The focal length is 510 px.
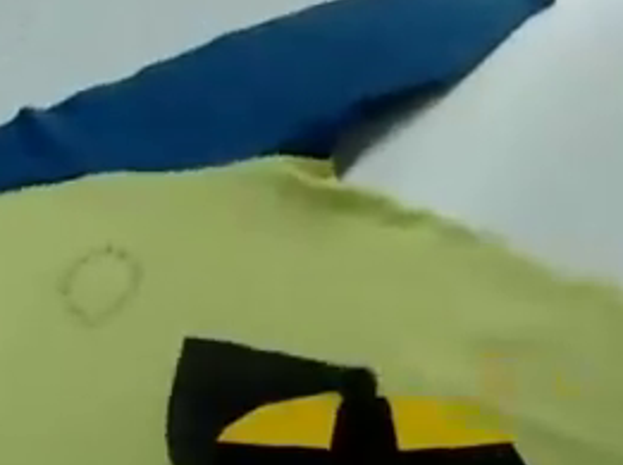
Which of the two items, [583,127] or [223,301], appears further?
[583,127]

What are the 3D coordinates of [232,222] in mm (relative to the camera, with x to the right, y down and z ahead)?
(-32, -3, 202)

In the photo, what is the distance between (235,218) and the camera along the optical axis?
0.665ft

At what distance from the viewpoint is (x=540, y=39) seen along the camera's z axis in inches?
11.93

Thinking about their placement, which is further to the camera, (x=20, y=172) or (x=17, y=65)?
(x=17, y=65)

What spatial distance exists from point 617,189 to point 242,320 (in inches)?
7.28

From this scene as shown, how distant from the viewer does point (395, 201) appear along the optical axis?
21.0 cm

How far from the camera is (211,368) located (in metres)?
0.157

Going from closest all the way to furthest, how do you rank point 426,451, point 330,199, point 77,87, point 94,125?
1. point 426,451
2. point 330,199
3. point 94,125
4. point 77,87

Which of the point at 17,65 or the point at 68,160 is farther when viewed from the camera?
the point at 17,65

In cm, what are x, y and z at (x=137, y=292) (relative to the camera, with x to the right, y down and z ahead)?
(-6.5, 2.3, 18.2)

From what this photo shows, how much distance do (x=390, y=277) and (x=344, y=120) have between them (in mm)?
79

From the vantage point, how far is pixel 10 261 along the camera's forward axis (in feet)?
0.615

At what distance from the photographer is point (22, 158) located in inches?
8.76

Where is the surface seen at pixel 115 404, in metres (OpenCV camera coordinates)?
(-0.066, 0.059, 0.155)

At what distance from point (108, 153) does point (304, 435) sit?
0.593 feet

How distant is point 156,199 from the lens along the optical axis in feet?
0.686

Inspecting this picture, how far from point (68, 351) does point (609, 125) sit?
289 millimetres

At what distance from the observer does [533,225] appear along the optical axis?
0.205m

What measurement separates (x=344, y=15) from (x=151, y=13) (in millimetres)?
138

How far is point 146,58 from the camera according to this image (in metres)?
0.284

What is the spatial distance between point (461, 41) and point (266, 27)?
12.3 cm

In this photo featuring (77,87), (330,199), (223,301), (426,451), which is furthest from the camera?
(77,87)
